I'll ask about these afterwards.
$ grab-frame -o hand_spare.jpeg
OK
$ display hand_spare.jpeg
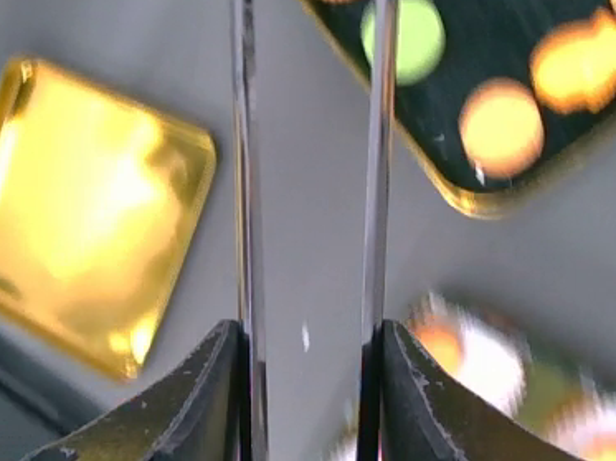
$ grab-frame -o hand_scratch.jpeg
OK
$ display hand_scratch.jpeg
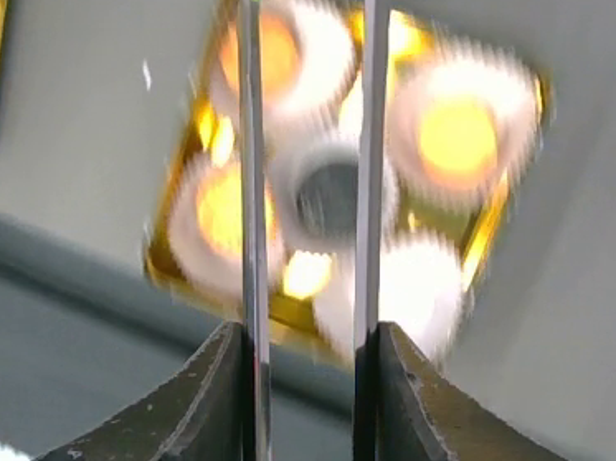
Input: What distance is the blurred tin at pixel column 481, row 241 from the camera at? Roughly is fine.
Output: 340 millimeters or so.
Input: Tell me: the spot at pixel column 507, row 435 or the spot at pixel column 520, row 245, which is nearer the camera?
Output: The nearer one is the spot at pixel column 507, row 435.
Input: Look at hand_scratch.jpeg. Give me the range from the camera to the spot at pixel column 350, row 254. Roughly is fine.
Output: The camera is 354 millimeters from the spot at pixel column 350, row 254.
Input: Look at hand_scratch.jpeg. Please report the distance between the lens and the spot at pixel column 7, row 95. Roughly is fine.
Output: It's about 412 millimeters away.
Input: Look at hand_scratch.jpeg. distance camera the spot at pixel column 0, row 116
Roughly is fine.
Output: Roughly 415 millimeters from the viewpoint.
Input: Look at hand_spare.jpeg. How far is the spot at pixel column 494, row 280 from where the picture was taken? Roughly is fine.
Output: Depth: 359 millimeters.
